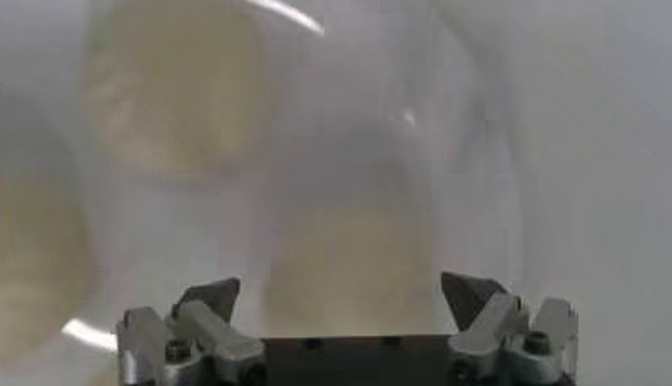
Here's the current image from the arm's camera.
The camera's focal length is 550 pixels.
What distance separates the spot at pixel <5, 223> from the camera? approximately 23.9 cm
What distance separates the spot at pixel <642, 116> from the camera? approximately 29.7 cm
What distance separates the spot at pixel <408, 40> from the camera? approximately 25.7 cm
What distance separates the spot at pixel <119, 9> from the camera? approximately 24.4 cm
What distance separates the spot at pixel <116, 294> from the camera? approximately 25.1 cm
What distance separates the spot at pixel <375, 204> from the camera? approximately 26.7 cm
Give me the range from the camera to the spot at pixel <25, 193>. approximately 24.1 cm
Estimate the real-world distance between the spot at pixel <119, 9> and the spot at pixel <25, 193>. approximately 9.2 cm
